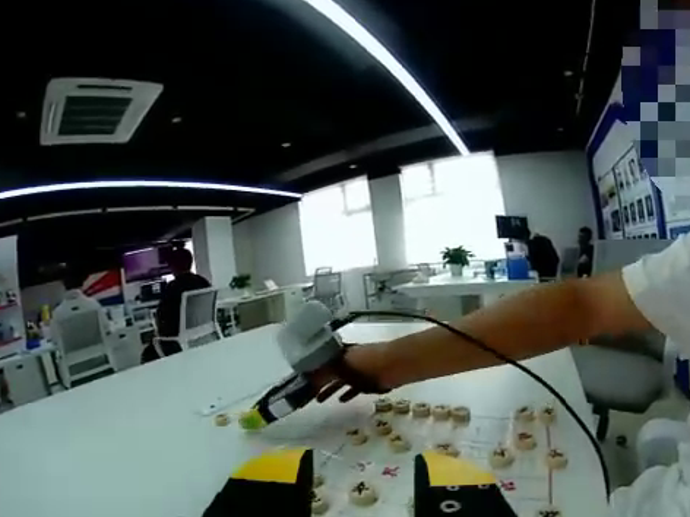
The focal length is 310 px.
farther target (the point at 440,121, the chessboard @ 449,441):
The point at 440,121
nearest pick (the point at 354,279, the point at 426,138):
The point at 426,138
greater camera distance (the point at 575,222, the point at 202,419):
The point at 575,222
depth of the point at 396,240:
5.09 meters
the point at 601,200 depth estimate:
3.11 meters
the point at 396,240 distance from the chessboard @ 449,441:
4.87 meters
